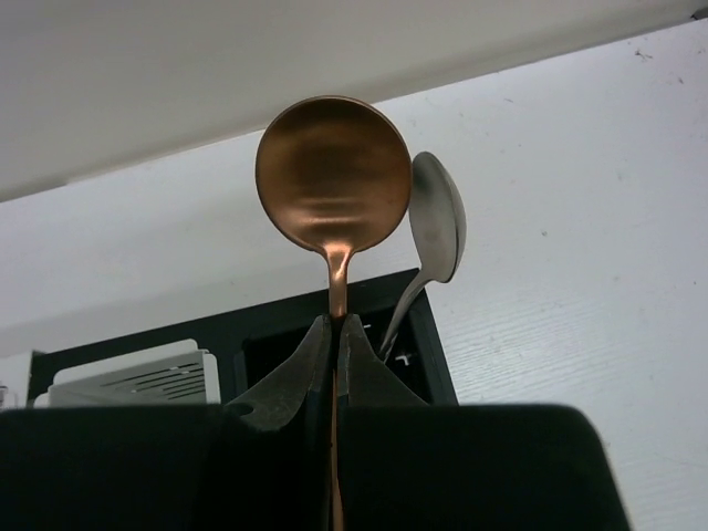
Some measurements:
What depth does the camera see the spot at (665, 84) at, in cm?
38.2 cm

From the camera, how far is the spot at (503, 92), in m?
0.398 m

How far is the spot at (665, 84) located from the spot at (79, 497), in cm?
49.1 cm

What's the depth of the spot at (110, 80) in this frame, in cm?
33.4 cm

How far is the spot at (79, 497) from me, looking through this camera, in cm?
3.0 cm

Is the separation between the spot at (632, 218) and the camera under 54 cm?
yes

